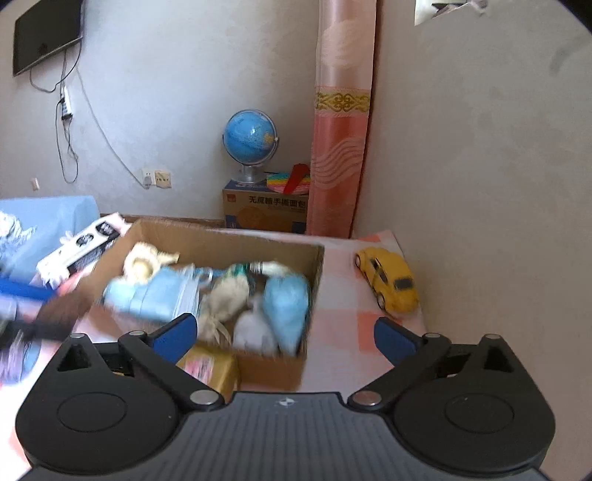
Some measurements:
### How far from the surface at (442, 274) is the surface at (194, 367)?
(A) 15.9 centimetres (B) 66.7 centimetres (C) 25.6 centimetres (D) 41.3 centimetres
C

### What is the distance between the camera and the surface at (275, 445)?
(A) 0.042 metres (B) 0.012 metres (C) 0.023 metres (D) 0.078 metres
A

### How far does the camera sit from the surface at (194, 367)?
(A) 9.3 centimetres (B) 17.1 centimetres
B

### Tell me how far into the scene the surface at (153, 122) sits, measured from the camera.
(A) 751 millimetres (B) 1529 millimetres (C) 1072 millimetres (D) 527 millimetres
C

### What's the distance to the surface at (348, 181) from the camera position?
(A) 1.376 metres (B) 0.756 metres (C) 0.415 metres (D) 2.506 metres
B

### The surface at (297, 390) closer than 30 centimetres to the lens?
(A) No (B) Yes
B

